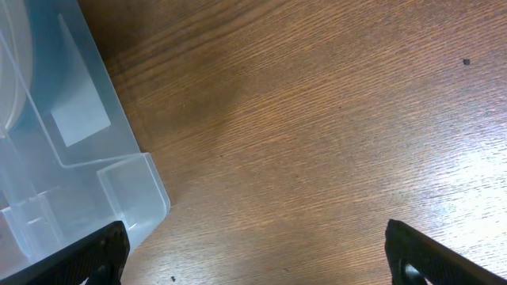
jaw tips to the container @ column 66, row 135 forward along the tool axis (millimetres) = 196
sideways move to the container (millimetres) = left: 214
